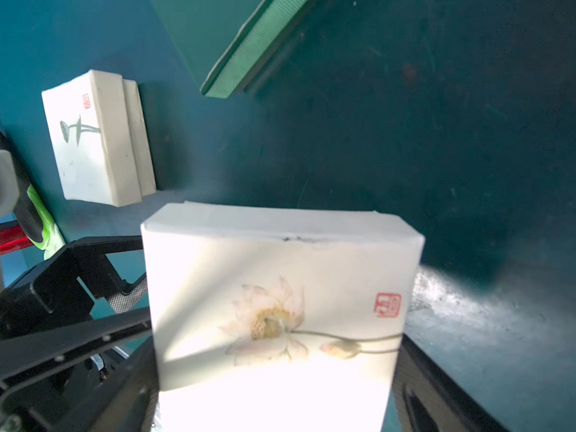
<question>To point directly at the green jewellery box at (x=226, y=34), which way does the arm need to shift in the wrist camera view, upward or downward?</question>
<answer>Up.</answer>
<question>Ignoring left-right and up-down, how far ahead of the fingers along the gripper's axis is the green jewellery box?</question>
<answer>About 2.5 inches.</answer>
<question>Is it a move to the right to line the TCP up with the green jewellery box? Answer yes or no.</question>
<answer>No.</answer>
